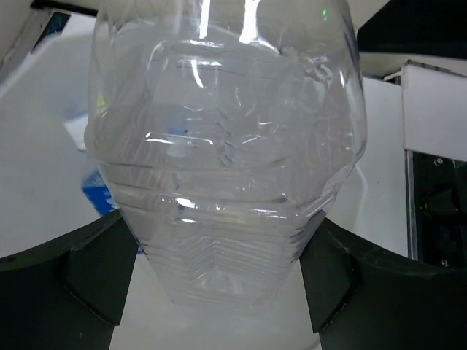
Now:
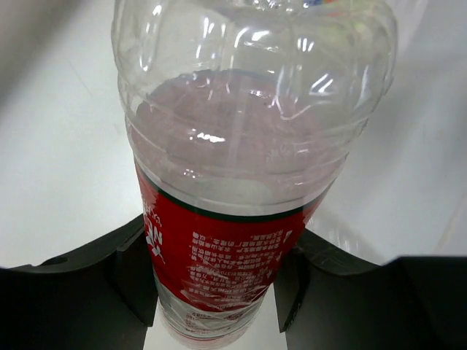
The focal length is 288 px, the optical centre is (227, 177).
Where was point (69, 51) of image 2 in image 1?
out of view
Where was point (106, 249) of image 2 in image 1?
on the gripper
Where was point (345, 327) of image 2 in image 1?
on the gripper
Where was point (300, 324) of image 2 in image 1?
on the gripper
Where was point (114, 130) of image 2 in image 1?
out of view
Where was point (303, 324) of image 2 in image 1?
on the gripper
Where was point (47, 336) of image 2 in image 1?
on the gripper
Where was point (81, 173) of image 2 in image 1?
out of view
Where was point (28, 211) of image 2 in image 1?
out of view
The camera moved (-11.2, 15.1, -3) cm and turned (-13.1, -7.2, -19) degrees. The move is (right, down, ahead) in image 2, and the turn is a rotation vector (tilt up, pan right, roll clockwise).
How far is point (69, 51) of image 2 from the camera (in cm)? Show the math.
Match in image 1: out of view, so can't triangulate
Depth by eye ≈ 44.8 cm
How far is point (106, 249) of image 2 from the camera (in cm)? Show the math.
Match in image 1: it moves with the camera, so can't triangulate
Depth by eye ≈ 8.9 cm
